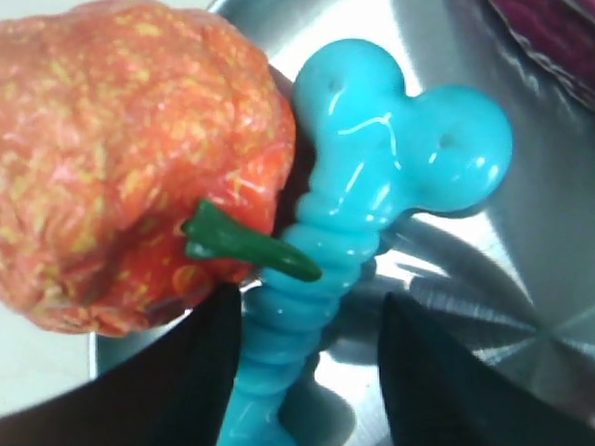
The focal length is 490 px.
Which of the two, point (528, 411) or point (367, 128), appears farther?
point (367, 128)

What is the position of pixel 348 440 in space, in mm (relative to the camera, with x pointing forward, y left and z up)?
(144, -15, -62)

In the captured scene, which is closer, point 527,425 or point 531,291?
point 527,425

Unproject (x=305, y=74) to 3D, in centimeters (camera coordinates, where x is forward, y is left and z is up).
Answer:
(11.8, -0.2, 3.6)

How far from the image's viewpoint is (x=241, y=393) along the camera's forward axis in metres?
0.119

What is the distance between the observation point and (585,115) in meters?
0.126

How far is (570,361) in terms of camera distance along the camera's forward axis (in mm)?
128

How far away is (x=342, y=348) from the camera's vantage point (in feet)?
0.472

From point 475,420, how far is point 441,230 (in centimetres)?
7.4

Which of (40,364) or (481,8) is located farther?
(40,364)

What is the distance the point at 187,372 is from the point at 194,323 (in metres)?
0.018

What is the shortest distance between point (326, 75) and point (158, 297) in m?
0.063

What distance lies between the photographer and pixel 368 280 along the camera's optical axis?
0.462 feet

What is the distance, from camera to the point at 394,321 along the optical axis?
0.105 metres

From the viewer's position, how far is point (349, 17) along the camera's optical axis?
0.140 m

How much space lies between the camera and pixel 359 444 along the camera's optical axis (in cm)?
14.3

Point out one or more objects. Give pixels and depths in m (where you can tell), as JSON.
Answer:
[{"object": "orange toy", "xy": [123, 159]}, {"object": "bone", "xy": [330, 239], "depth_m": 0.113}]
